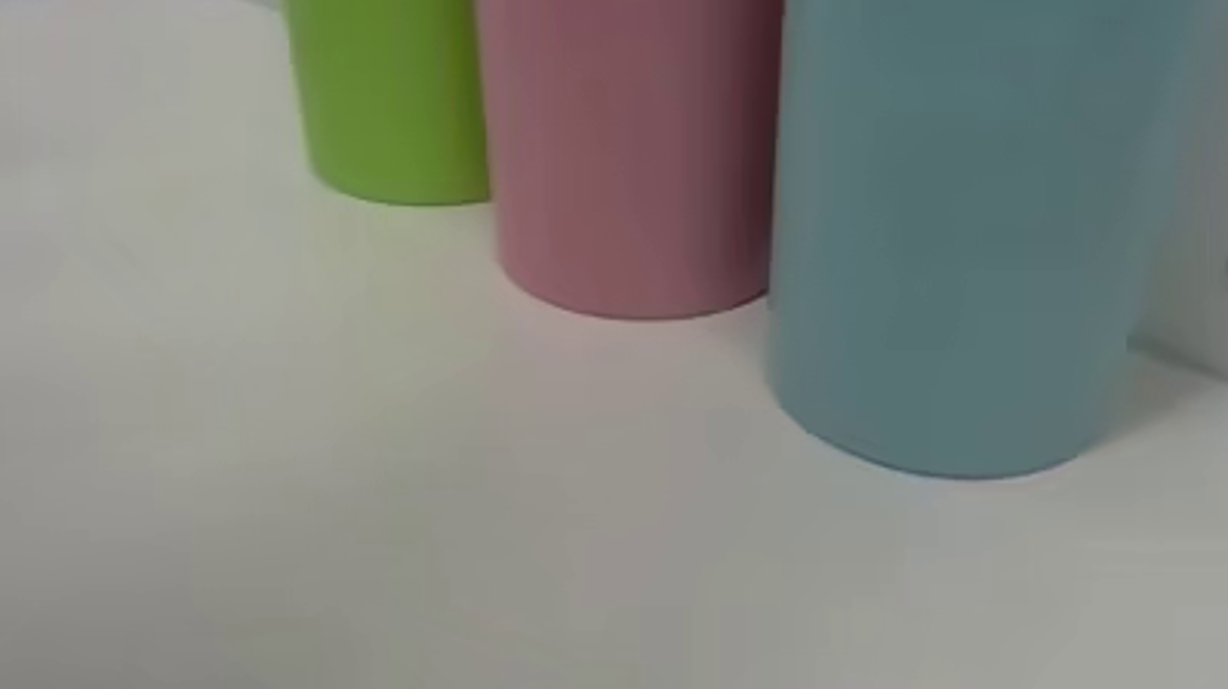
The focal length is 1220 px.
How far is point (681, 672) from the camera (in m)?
0.385
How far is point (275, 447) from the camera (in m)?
0.471
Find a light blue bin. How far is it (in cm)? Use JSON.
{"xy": [998, 152], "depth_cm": 39.9}
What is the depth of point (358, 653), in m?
0.385
